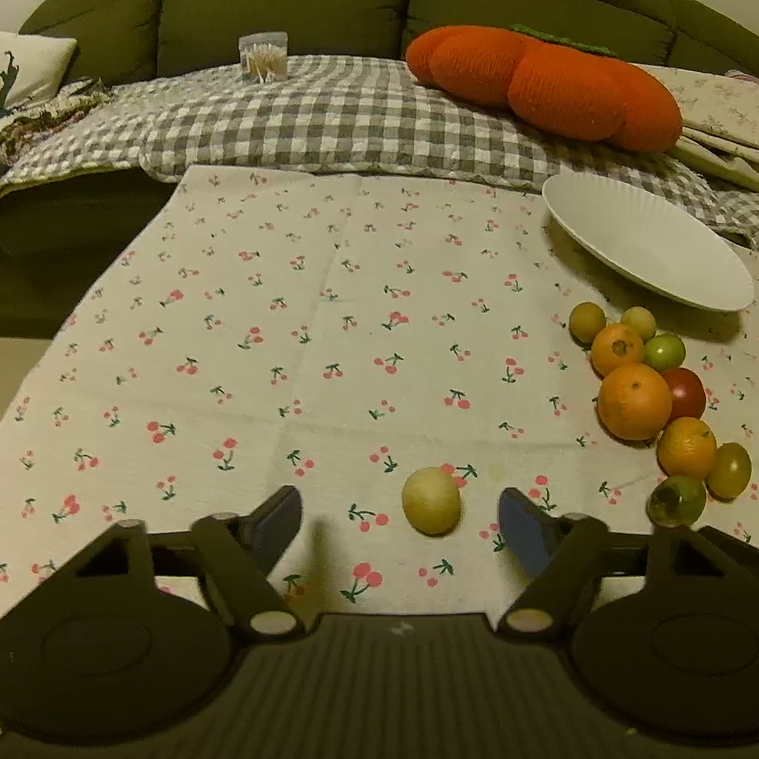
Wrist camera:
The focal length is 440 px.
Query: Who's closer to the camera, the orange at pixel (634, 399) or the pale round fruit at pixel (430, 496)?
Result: The pale round fruit is the nearer one.
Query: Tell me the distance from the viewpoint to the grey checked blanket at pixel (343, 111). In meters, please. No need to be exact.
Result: Approximately 0.37 meters.
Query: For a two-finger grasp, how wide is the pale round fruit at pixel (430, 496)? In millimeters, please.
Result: Close to 24 millimeters.
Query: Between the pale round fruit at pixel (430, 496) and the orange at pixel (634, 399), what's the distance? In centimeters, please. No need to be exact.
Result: It comes to 12 centimeters.
